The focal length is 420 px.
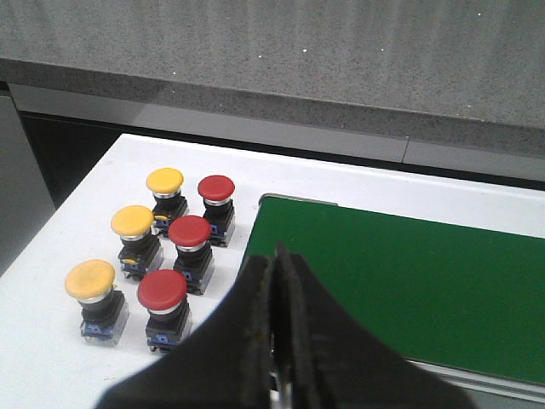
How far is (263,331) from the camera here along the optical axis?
80mm

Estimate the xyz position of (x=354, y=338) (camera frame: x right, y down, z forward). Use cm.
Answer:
(1.5, 2.7, 7.5)

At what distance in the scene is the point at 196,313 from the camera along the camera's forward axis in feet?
1.33

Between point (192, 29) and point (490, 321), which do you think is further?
point (192, 29)

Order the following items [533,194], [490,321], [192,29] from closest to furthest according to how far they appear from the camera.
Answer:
[490,321] → [533,194] → [192,29]

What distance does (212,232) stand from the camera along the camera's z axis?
17.94 inches

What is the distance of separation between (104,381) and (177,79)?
1.222 feet

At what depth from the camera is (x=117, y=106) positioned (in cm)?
61.6

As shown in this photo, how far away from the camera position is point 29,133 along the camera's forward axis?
0.69 meters

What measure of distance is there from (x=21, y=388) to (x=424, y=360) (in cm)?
32.0

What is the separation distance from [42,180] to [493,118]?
721 millimetres

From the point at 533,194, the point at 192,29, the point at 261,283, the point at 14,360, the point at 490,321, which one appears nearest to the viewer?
the point at 261,283

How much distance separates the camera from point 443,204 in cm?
53.4

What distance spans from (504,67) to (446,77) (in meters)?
0.10

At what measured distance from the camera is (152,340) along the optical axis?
0.36 metres

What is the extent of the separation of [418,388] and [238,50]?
24.90 inches

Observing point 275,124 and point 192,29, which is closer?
point 275,124

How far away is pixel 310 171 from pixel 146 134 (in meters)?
0.26

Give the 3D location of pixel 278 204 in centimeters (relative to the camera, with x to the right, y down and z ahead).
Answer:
(0.5, 1.9, 42.1)

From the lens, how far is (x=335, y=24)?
0.74m

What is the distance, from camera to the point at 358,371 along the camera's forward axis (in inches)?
2.52

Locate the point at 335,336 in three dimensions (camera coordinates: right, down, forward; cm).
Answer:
(1.1, 2.7, 7.6)
